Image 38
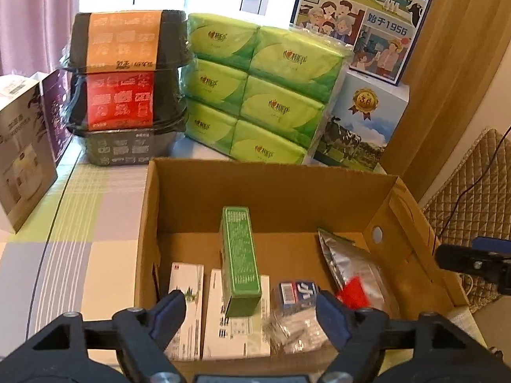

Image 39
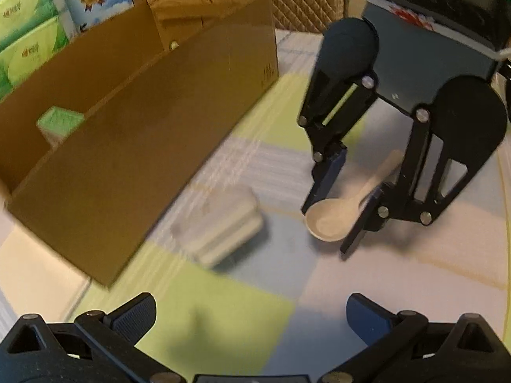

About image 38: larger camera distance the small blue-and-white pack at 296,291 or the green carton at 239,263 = The small blue-and-white pack.
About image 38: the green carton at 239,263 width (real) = 3 cm.
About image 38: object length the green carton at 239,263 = 13 cm.
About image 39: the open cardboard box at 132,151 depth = 20 cm.
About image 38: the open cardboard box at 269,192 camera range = 37 cm.
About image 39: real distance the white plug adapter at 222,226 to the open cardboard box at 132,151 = 9 cm.
